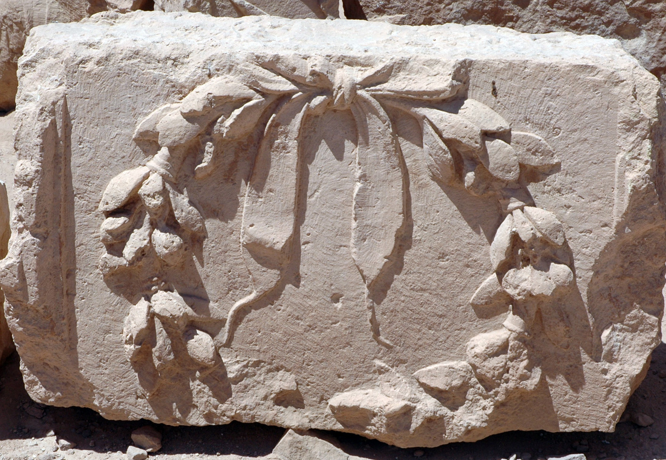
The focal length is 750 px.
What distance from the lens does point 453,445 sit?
2.08 metres

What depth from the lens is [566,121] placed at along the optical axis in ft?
5.63

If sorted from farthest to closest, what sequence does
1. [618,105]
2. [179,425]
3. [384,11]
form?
[384,11] > [179,425] > [618,105]

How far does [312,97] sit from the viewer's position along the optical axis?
5.71ft

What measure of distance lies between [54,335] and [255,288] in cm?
54

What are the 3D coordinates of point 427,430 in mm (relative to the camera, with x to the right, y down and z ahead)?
(247, 525, 1956)

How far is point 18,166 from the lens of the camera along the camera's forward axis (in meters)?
1.82

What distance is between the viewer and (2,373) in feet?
7.63

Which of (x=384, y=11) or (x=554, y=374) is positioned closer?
(x=554, y=374)

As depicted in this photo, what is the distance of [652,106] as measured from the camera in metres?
1.70

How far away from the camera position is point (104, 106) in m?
1.79

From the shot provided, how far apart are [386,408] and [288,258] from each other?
462 mm

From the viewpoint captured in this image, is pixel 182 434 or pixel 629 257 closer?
pixel 629 257

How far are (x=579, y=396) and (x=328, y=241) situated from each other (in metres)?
0.76

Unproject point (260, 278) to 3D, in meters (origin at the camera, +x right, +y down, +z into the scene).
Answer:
(-0.18, 0.12, 1.87)

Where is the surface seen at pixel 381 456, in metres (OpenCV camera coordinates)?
(0.13, 0.62, 2.05)

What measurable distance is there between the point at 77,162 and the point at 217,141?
1.17ft

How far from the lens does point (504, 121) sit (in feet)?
5.63

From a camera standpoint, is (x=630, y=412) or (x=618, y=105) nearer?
(x=618, y=105)

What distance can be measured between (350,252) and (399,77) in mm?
437

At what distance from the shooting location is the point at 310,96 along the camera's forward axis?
174cm

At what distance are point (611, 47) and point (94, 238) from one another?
52.9 inches

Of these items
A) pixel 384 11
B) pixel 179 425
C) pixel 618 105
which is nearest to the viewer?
pixel 618 105
